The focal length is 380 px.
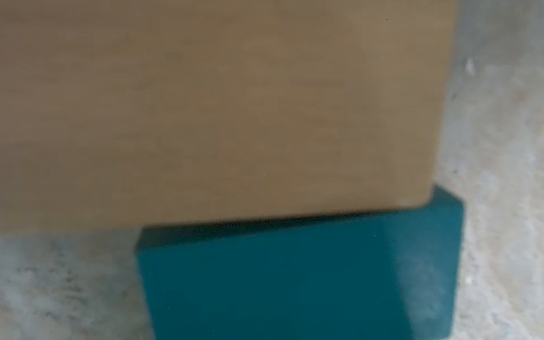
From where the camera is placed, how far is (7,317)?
0.078 meters

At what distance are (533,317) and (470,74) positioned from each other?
6.7cm

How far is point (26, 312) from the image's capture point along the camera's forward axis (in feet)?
0.255

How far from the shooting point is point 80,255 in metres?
0.076

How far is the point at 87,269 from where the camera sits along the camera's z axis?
77mm

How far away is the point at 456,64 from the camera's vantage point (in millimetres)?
76

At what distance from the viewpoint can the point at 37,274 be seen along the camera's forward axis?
7.6 cm

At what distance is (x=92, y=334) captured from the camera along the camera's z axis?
0.081 meters

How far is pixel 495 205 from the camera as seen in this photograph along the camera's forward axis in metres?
0.086

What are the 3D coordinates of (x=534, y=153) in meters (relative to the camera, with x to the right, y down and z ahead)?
(0.059, -0.003, 0.084)

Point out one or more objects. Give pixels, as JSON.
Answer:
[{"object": "blurred tan block", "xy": [160, 70]}, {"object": "teal block", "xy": [300, 292]}]

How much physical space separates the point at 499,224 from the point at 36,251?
0.102 meters

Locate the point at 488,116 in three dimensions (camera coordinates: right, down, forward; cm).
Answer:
(4.6, -1.0, 8.0)
